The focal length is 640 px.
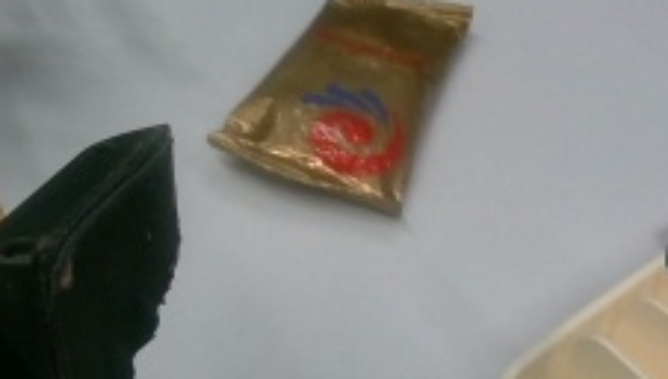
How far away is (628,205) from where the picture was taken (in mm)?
312

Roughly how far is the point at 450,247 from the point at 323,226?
0.058m

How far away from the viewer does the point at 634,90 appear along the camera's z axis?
1.280ft

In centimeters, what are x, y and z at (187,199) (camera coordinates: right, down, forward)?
(-6.8, 0.4, 30.3)

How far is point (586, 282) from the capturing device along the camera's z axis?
276 millimetres

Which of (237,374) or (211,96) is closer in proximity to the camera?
(237,374)

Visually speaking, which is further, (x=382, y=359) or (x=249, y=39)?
(x=249, y=39)

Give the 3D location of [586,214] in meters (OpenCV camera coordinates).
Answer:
(0.122, 0.012, 0.307)

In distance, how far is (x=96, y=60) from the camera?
38.5 centimetres

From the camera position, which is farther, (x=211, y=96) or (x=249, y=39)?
(x=249, y=39)

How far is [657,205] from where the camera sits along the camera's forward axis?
0.313 metres

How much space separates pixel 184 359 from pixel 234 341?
0.062 feet

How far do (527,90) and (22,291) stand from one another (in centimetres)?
35.9

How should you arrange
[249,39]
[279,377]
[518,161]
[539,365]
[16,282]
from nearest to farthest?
[16,282] < [539,365] < [279,377] < [518,161] < [249,39]

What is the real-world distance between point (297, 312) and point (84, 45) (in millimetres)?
237

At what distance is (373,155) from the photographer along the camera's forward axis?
304 mm

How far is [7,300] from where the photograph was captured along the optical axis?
0.067m

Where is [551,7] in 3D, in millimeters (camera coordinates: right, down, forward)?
(163, -136, 466)

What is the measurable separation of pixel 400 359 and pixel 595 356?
8.2 cm

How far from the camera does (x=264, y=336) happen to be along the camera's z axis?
251 millimetres

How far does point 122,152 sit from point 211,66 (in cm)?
31.0

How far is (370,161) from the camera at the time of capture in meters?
0.302

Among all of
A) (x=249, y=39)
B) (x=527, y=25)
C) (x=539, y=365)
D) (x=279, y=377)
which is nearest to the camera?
(x=539, y=365)
